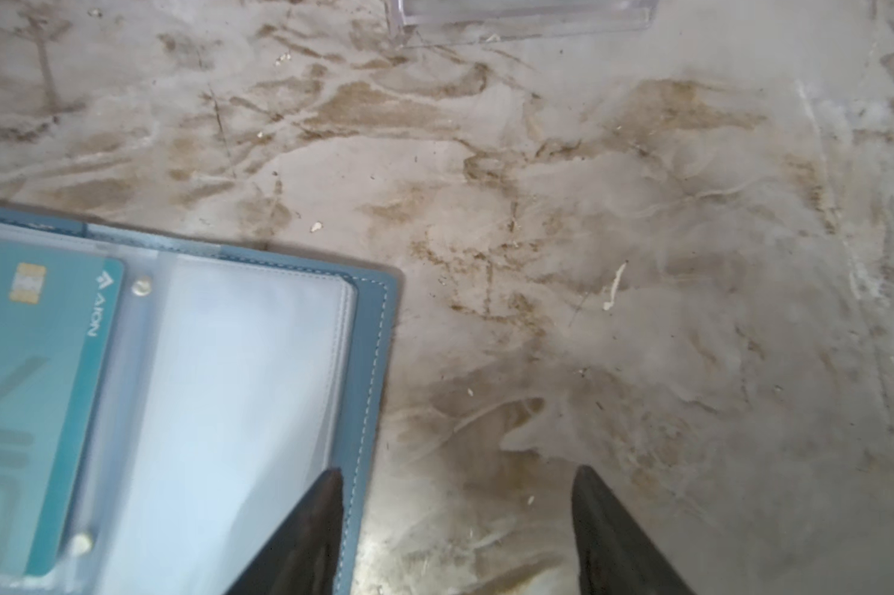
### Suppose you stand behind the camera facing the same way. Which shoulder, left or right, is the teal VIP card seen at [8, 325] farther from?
right

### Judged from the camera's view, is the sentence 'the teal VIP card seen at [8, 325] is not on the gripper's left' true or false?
false

